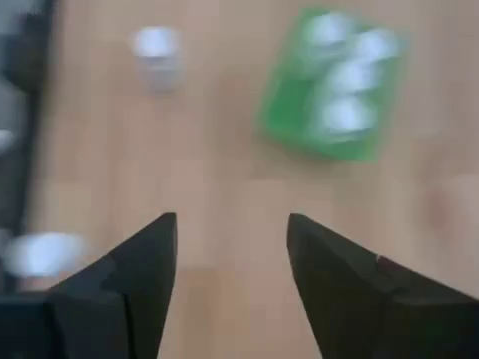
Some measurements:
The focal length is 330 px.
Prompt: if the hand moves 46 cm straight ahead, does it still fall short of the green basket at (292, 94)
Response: no

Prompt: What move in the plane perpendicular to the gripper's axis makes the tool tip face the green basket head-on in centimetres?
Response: 9.4 right and 1.7 up

